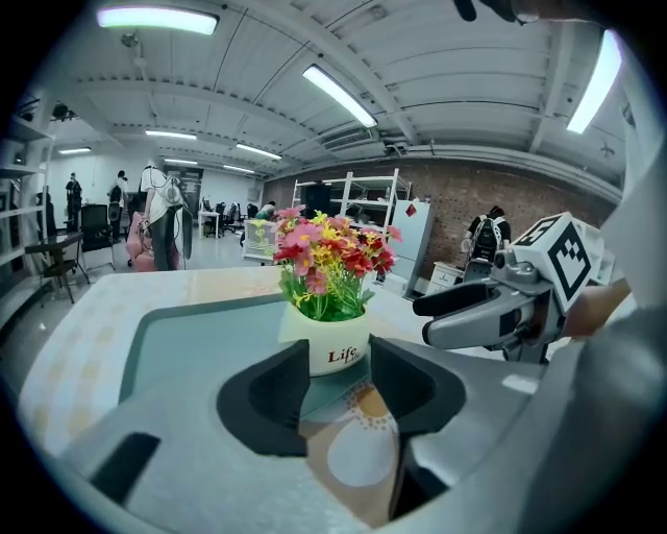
depth to the white pot @ (325, 345):
15 centimetres
point-to-point distance the spot at pixel (351, 375)–the white pot @ (325, 345):
6 centimetres
the spot at pixel (258, 151) depth value:
302 centimetres
closer one (the spot at pixel (372, 123), the spot at pixel (349, 138)):
the spot at pixel (372, 123)
farther from camera (the spot at pixel (351, 375) vs the spot at pixel (355, 196)):
the spot at pixel (355, 196)
depth to the spot at pixel (425, 159):
220 centimetres
